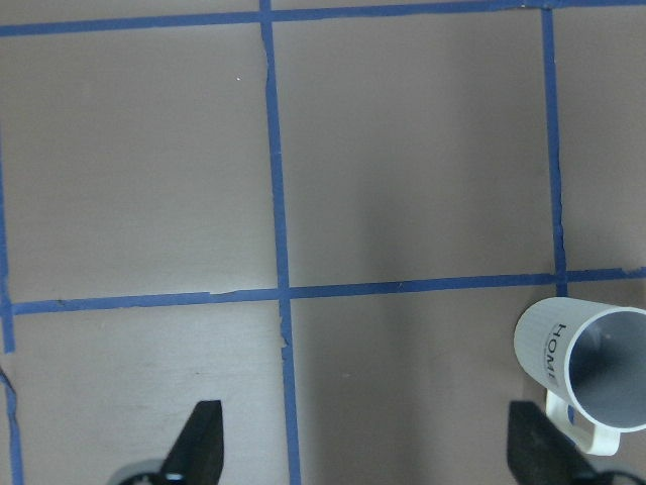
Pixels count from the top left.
> left or right of the gripper, the white cylindrical cup near 555,349?
1: right
2: left
1
> What forward distance along the gripper's axis separates the fingertips from the white cylindrical cup near 555,349?
1: 387 millimetres
2: 253 millimetres
3: 165 millimetres
3
